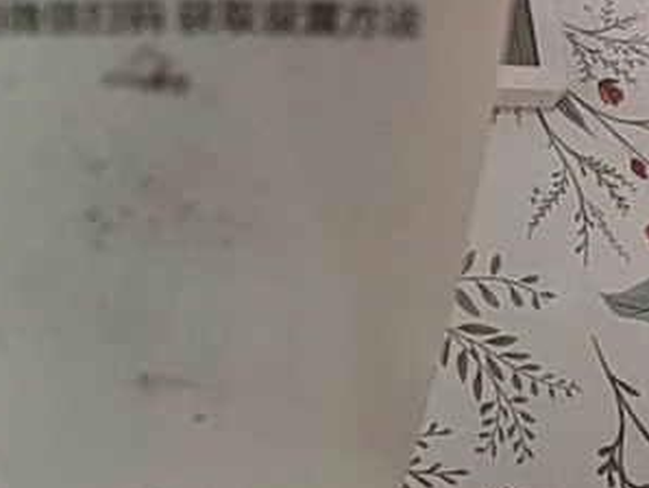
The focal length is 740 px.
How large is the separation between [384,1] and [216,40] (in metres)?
0.011

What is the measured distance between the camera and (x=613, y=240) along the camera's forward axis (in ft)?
0.810

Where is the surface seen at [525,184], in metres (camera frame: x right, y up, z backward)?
(0.070, 0.019, -0.251)

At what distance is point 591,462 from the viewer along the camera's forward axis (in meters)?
0.225

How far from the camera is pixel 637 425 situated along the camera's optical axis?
229mm

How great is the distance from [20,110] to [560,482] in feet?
0.721

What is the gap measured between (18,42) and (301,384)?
1.31 inches

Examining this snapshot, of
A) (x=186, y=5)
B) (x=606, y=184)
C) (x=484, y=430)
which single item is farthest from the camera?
(x=606, y=184)

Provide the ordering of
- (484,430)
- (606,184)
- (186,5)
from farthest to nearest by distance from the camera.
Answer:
(606,184)
(484,430)
(186,5)

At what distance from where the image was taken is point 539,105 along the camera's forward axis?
0.257 meters

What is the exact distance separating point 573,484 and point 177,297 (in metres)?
0.207

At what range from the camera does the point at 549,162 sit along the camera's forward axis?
0.835ft

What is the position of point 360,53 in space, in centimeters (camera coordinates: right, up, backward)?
(0.2, 1.2, -4.5)

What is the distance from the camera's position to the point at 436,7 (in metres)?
0.044

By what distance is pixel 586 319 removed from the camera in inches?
9.39

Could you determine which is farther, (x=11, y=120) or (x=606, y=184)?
(x=606, y=184)

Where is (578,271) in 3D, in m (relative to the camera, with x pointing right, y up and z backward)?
(0.086, -0.010, -0.243)

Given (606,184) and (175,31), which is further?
(606,184)

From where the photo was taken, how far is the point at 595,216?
0.249 meters

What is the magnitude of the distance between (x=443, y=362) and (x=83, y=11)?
204 millimetres

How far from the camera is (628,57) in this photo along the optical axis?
269mm

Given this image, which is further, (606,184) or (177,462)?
(606,184)
